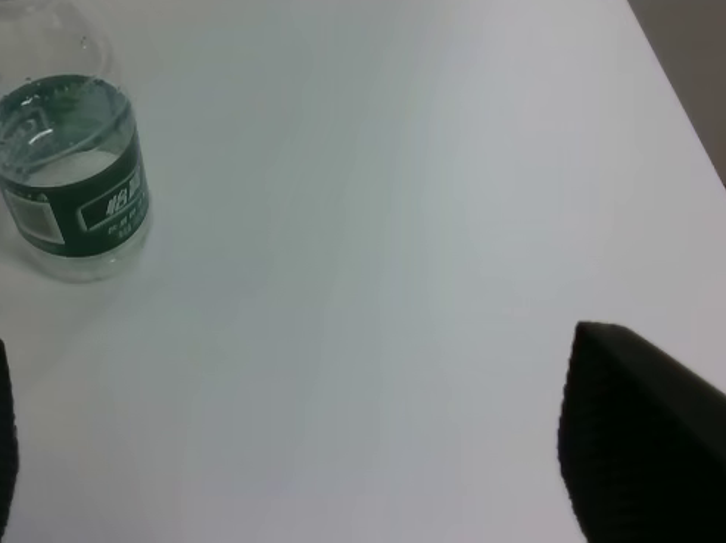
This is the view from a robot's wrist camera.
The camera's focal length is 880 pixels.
[request] Is the gripper going to be short of the bottle at x=52, y=131 even after moving 10 centimetres in the direction it points?
[reply] Yes
[request] what sideways move puts the gripper in line with the bottle at x=52, y=131? Reply in plain English.
[reply] That's 8.1 centimetres to the left.
